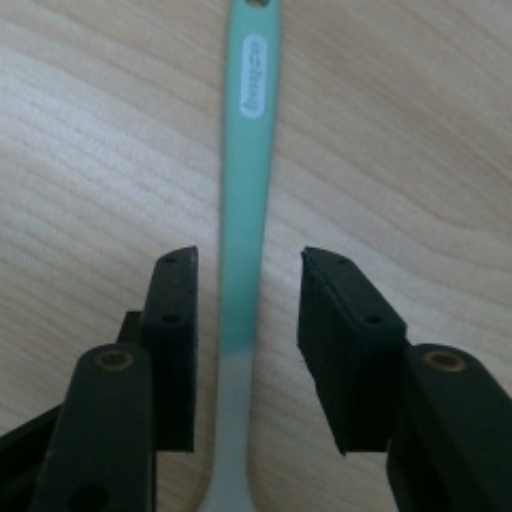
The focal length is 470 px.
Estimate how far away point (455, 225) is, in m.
0.142
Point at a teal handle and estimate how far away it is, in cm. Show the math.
Location: (252, 41)
Endpoints: (224, 175), (267, 177)
Span in the image = sqrt((267 - 224)^2 + (177 - 175)^2) = 43 px
True span: about 1.2 cm
Depth = focal length * true span / span in the image = 470 * 1.2 / 43 = 13.1 cm
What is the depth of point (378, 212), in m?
0.140
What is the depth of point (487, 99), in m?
0.145
